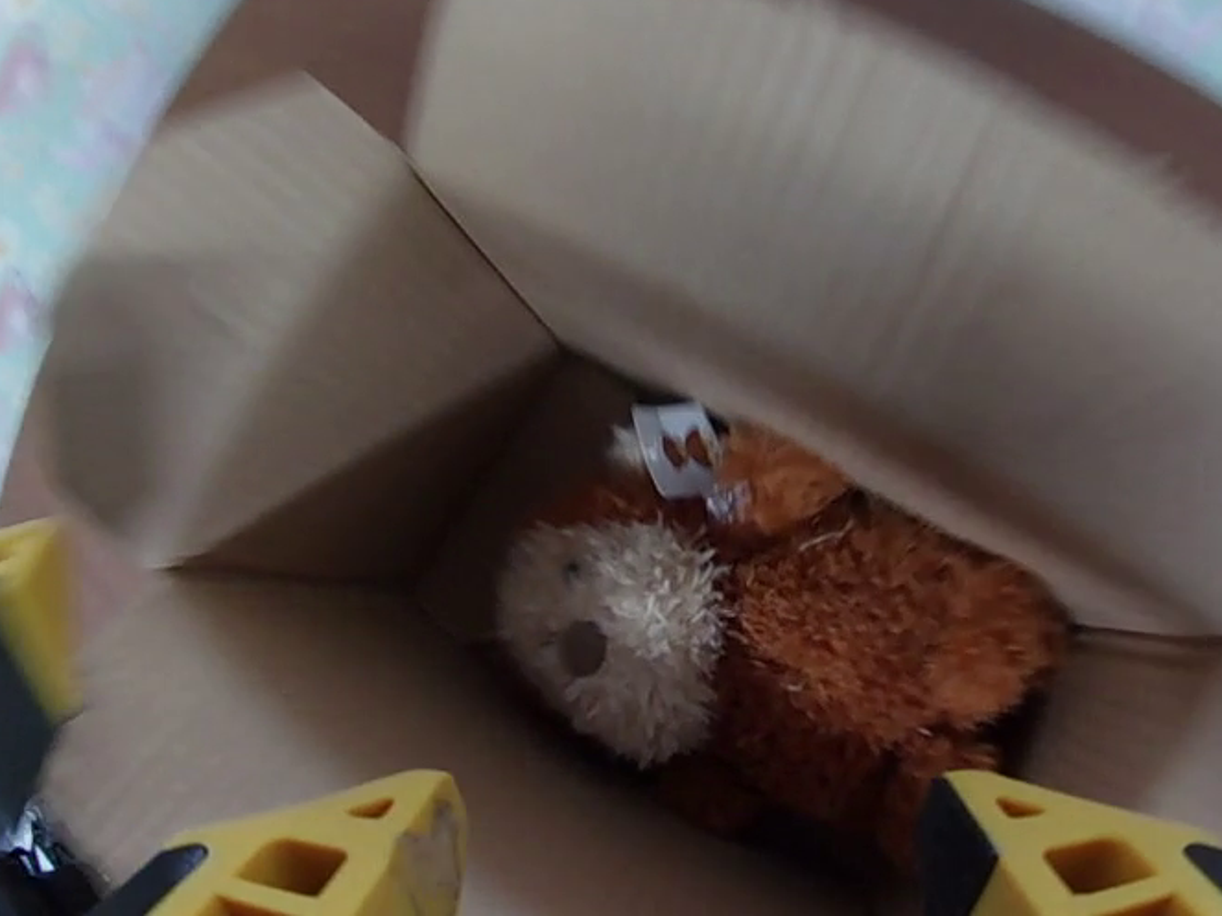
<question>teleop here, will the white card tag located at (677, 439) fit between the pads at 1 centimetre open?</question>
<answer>no</answer>
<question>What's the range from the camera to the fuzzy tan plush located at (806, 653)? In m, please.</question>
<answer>I'd say 0.212 metres.</answer>
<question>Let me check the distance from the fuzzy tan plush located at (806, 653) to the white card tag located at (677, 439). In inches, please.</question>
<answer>My estimate is 3.2 inches.</answer>
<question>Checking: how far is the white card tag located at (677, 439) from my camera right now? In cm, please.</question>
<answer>Somewhere near 25.4 centimetres.</answer>
